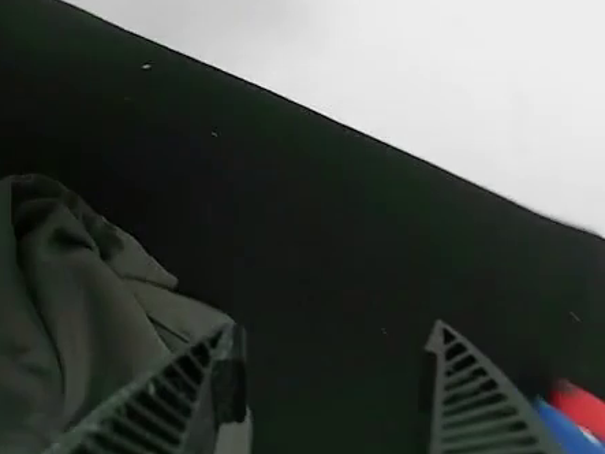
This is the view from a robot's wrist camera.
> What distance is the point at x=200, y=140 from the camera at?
Roughly 33.9 centimeters.
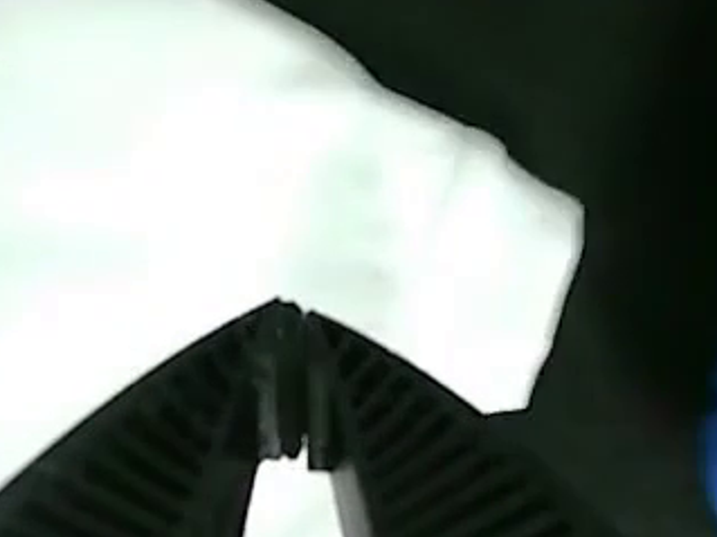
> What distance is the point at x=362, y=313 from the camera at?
Roughly 21.9 centimeters.
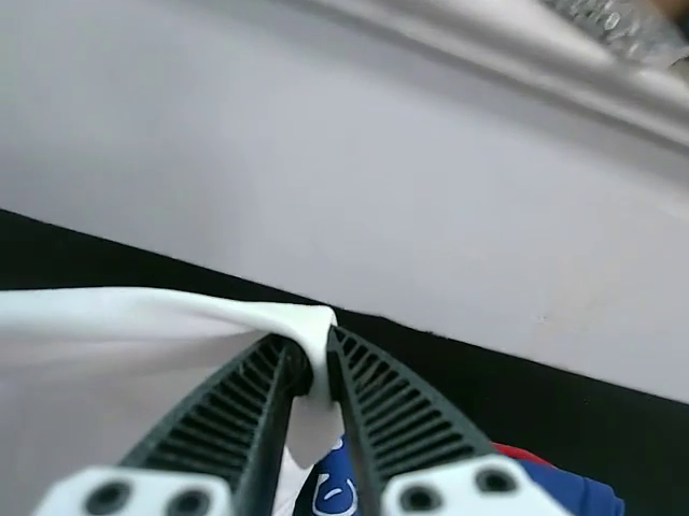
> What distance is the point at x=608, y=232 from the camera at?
Roughly 40.7 centimeters.
